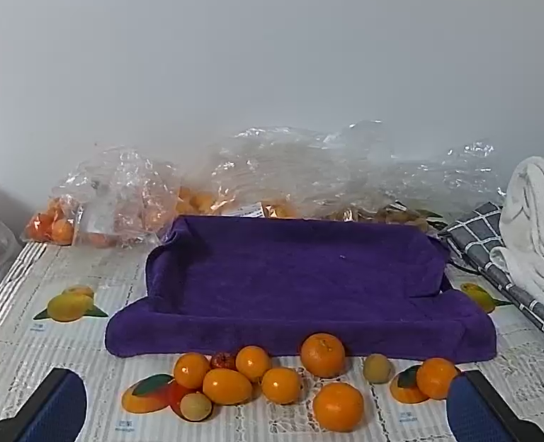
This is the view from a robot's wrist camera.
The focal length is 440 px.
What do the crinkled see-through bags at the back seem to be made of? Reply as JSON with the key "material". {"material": "plastic"}
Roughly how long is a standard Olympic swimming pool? 50 metres
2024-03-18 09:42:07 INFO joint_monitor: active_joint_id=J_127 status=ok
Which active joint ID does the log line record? J_127
How far does the camera sit from point x=320, y=190? [m] A rough figure will do. Roughly 0.61 metres.
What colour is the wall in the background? Pale grey
Check which of the purple towel-lined tray near x=299, y=282 and point x=312, y=328 is farther from the camera. I'd go with the purple towel-lined tray near x=299, y=282.
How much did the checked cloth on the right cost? The photo can't tell me what the checked cloth cost.
